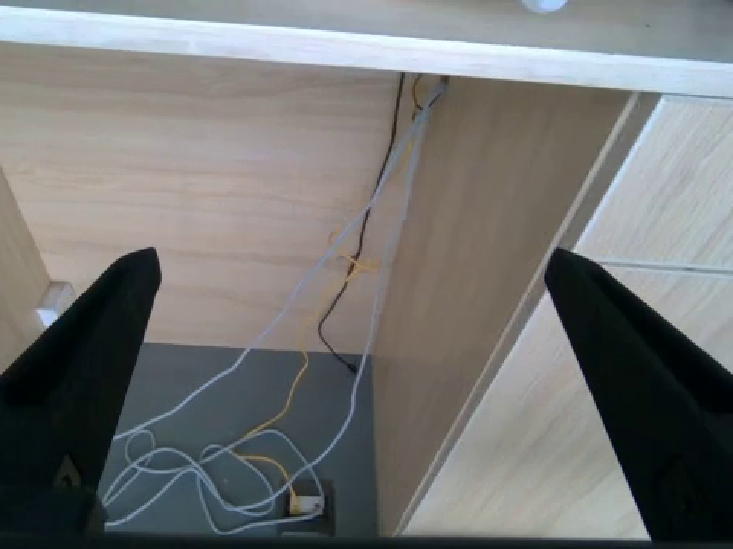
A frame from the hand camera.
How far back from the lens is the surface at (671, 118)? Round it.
0.34 m

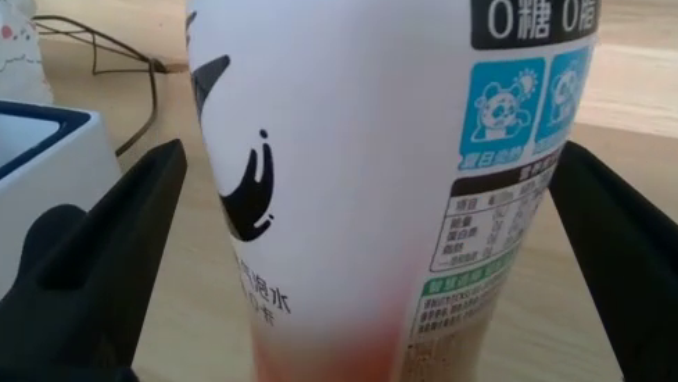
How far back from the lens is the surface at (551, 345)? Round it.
0.25 m

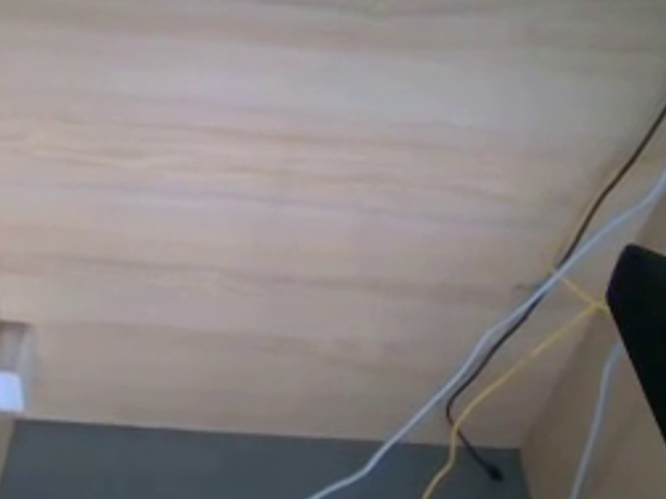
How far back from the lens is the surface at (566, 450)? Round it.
1.22 m

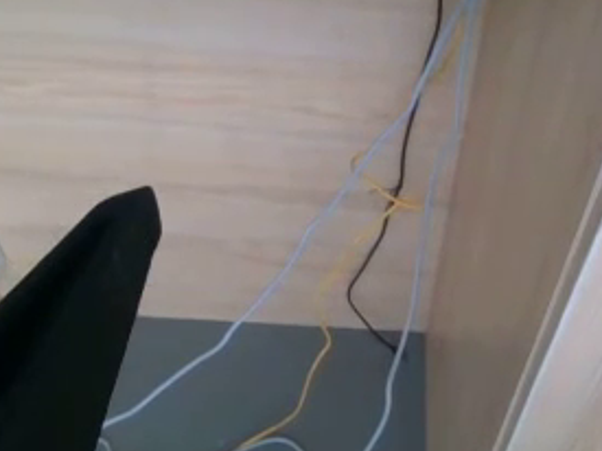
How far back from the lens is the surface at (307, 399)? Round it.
1.24 m

